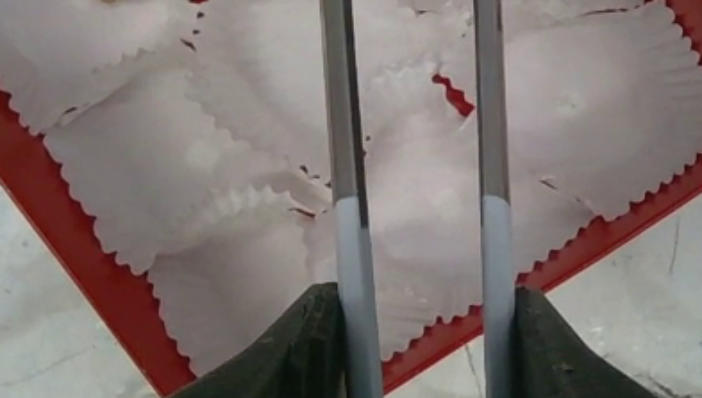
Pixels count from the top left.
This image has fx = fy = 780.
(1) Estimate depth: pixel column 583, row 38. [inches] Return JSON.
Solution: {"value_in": 9.2}
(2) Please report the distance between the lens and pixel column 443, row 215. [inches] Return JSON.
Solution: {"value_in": 10.1}
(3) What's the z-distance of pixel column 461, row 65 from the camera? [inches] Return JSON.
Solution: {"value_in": 9.4}
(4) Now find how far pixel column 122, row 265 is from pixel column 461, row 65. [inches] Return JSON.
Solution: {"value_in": 4.7}
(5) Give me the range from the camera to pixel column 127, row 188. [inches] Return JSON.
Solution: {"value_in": 10.4}
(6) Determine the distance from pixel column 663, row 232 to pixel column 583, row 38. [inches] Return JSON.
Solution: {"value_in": 3.0}
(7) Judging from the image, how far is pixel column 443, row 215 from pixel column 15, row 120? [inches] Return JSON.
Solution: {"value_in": 5.2}
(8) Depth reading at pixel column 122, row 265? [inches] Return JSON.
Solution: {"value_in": 9.6}
